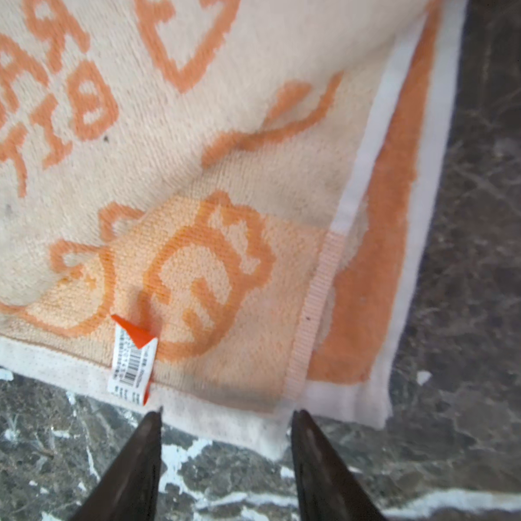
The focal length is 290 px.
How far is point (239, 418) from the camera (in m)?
0.11
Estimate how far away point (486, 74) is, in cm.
8.1
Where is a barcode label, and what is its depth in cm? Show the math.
Position in the image: (130, 360)
Endpoints: (130, 402), (135, 325)
Size in pixels = √((135 − 130)² + (402 − 325)²) = 77 px
Actual size ≈ 3.1 cm
Depth = focal length × actual size / size in pixels = 290 × 3.1 / 77 = 11.7 cm
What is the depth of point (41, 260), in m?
0.10
